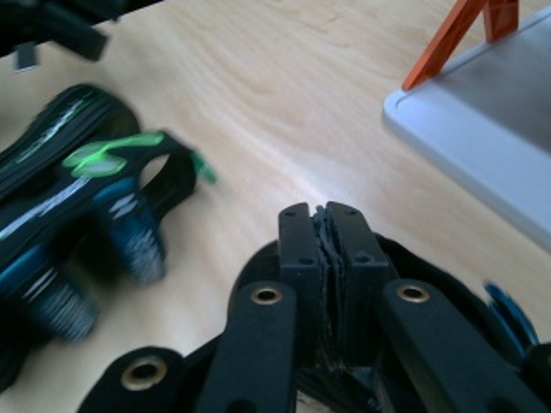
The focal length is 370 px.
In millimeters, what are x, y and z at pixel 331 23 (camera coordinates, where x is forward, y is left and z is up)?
(386, -58, 191)

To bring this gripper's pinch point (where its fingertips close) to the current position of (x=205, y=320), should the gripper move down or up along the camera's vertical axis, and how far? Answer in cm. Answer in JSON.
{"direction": "down", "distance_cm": 5.7}

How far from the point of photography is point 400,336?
63 mm

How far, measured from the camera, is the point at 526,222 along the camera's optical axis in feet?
0.749

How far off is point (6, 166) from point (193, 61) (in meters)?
0.221

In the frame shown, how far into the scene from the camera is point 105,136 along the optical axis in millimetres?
226

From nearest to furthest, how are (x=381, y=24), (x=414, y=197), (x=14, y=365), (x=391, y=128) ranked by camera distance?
(x=14, y=365) < (x=414, y=197) < (x=391, y=128) < (x=381, y=24)

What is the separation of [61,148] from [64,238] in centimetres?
5.4

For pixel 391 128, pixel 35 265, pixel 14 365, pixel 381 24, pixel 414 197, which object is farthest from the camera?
pixel 381 24

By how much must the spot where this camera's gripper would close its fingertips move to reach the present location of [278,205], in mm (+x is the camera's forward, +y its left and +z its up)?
(147, 10, 9)

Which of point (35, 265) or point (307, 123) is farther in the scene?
point (307, 123)

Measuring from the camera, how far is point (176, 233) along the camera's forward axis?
0.253m

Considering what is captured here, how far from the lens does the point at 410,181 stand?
26.1 centimetres

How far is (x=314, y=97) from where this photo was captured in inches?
12.63

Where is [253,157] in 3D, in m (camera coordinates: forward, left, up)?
(0.287, 0.016, 0.037)

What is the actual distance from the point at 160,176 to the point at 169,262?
0.065m

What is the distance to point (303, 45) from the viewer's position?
0.366 metres

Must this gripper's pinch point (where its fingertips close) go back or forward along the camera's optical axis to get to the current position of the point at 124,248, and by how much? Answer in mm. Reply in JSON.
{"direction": "forward", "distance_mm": 85}

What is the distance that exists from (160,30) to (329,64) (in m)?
0.192

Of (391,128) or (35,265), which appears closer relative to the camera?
(35,265)

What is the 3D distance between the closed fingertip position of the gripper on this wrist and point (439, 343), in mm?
58

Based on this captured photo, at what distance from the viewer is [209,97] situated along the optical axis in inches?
13.08

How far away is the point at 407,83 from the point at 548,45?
0.489 ft

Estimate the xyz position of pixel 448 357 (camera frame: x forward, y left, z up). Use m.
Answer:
(0.054, -0.026, -0.022)

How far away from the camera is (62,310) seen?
185 mm

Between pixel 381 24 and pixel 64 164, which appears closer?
pixel 64 164

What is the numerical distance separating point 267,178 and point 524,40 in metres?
0.273
